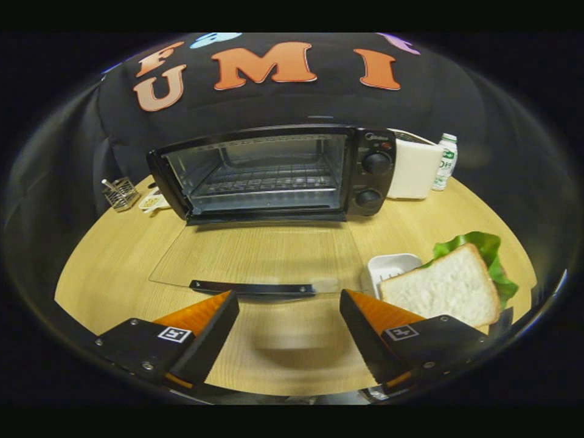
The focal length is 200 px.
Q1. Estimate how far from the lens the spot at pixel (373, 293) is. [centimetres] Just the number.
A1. 19.9

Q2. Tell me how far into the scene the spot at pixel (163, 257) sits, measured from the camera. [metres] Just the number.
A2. 0.305

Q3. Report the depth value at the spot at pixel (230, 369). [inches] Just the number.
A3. 5.9

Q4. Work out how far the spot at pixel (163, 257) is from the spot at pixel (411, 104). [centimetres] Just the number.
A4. 92.9

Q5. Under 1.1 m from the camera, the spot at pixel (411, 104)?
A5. Yes

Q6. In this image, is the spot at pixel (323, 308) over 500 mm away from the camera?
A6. No

